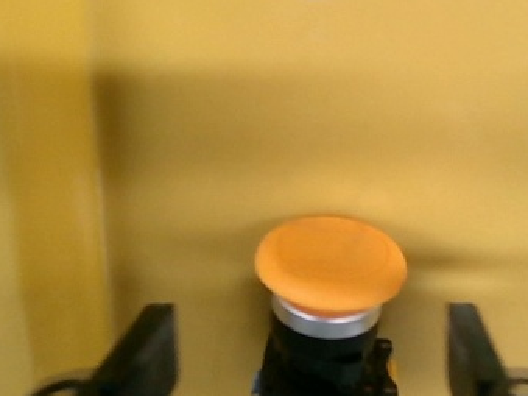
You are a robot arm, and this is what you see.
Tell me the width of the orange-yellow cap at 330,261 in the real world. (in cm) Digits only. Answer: 3.8
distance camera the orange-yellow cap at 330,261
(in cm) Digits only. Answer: 15.3
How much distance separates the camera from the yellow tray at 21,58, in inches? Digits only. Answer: 5.4
